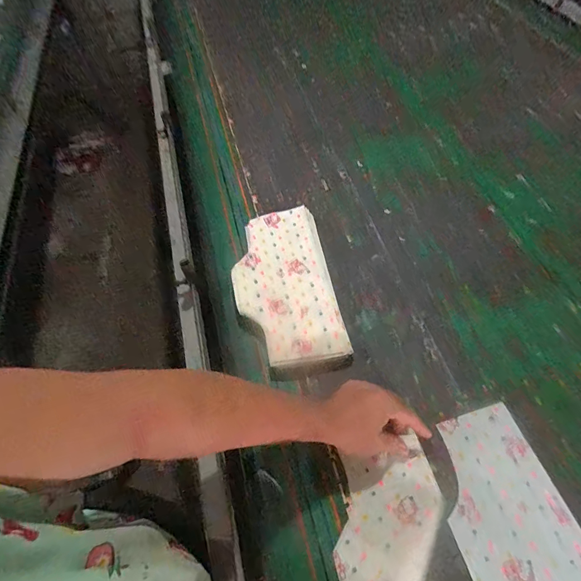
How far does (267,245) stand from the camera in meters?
0.727

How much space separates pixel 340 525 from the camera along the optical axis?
0.499m

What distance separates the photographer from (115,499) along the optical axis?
473 millimetres

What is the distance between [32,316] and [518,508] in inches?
46.98

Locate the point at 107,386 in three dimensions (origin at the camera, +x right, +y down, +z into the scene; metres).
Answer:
(-0.179, 0.093, 0.373)

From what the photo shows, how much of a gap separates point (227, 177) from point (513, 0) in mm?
1350

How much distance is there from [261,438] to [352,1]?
789 millimetres

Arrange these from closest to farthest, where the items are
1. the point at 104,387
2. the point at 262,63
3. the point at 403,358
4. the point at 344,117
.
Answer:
the point at 104,387 < the point at 403,358 < the point at 262,63 < the point at 344,117

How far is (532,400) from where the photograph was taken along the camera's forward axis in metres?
0.583

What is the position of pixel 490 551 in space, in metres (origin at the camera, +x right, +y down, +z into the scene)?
(0.246, 0.322, 0.470)

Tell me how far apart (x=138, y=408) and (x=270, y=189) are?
652mm

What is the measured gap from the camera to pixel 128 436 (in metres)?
0.396

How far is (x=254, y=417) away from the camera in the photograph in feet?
1.479

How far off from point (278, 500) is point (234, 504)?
0.061 m

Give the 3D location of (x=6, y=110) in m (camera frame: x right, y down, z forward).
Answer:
(-0.828, -0.525, 1.115)

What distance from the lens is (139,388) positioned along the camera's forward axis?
1.301ft

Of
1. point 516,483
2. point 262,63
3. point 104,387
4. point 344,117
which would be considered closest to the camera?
point 104,387

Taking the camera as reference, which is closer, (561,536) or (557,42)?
(561,536)

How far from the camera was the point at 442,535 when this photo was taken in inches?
18.96

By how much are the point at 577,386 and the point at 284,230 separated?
0.553 meters

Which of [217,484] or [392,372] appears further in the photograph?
[392,372]

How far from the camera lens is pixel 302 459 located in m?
0.539

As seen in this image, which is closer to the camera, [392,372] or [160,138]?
[392,372]
